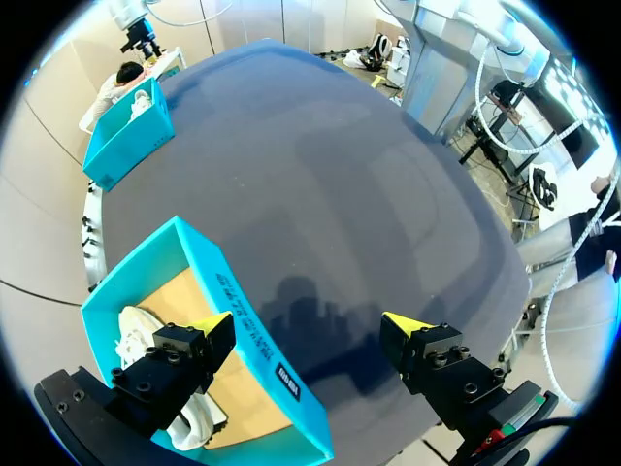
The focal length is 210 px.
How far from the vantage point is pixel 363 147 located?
1.455 ft

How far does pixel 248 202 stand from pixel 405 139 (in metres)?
0.43

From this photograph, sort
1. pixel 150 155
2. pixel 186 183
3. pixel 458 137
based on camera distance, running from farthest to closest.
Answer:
pixel 458 137 > pixel 150 155 > pixel 186 183

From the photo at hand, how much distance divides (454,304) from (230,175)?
21.74 inches

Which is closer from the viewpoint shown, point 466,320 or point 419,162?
point 466,320

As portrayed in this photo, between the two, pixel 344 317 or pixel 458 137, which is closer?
pixel 344 317

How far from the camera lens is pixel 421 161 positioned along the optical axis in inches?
17.20

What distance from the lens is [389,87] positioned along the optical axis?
5.810ft

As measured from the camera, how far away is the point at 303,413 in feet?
0.60

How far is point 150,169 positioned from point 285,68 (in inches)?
23.56

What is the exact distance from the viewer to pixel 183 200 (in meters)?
0.39

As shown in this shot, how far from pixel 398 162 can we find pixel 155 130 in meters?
0.66

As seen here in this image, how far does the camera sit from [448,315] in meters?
0.32

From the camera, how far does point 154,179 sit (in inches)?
16.37

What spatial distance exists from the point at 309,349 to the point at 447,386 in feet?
1.00

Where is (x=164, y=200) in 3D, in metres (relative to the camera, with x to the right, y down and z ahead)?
(-0.343, -0.088, 0.394)

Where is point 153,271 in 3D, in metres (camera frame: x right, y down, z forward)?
(-0.262, 0.057, 0.271)

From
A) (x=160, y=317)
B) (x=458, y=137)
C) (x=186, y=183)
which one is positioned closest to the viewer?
(x=160, y=317)

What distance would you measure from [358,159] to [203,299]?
0.43 meters

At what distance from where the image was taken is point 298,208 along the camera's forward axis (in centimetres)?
38.8

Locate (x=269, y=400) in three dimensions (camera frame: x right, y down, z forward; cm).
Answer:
(-6.9, 28.4, 27.0)

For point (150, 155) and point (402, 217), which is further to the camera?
point (150, 155)

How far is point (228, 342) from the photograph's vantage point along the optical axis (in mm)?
100
